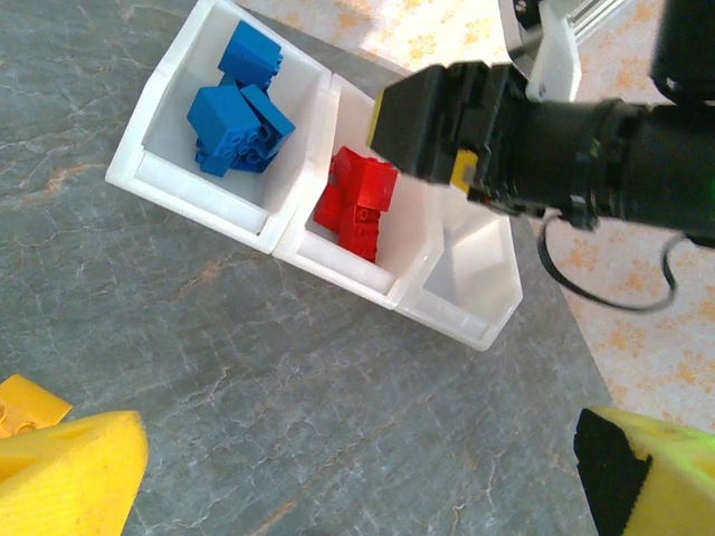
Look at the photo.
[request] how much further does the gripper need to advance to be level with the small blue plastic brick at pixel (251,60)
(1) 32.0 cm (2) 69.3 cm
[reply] (1) 32.0 cm
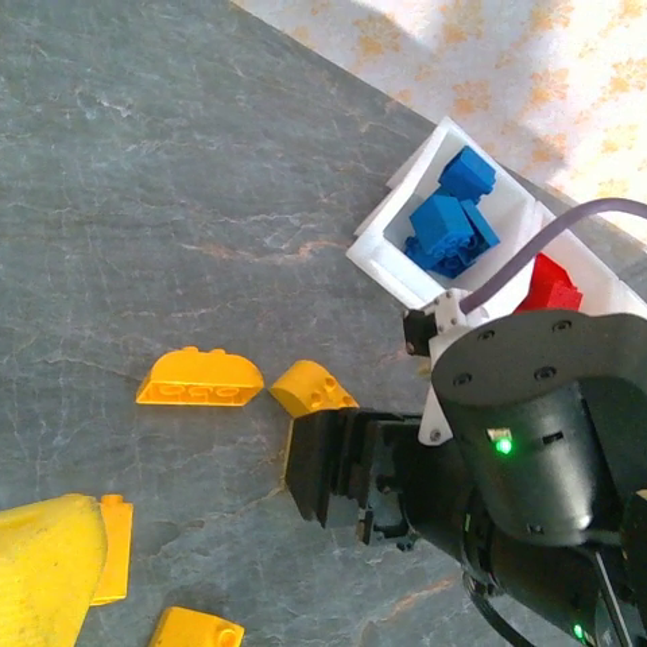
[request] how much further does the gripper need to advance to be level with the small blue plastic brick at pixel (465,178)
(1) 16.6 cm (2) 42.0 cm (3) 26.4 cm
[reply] (2) 42.0 cm
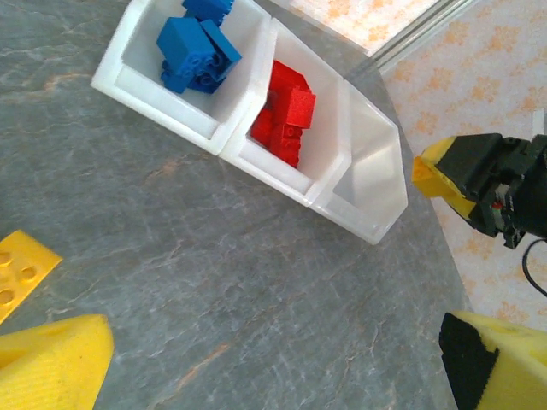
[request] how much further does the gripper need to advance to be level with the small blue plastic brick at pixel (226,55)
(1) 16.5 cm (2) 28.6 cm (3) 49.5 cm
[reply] (2) 28.6 cm
